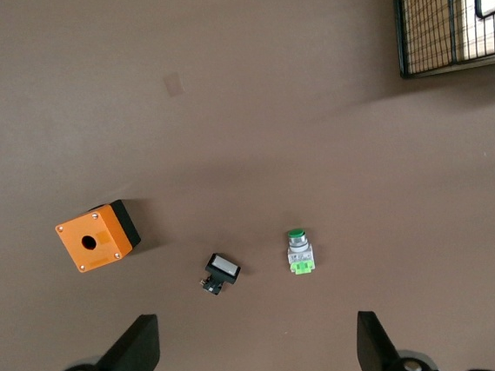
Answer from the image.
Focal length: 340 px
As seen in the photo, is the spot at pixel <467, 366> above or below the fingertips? In the photo, the spot at pixel <467, 366> is below the fingertips.
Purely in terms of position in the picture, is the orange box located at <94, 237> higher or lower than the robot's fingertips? In the picture, the orange box located at <94, 237> appears higher than the robot's fingertips.
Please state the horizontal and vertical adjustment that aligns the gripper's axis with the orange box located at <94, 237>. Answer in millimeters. To line the gripper up with the orange box located at <94, 237> in its own frame, it should move 253 mm to the left and 27 mm down.
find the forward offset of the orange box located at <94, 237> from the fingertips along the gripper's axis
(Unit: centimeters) I'd say 30.5 cm.
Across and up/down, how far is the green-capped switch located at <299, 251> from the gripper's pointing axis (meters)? It's 0.038 m to the right and 0.055 m down in the gripper's frame.
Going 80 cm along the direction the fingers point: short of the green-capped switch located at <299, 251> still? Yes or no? no
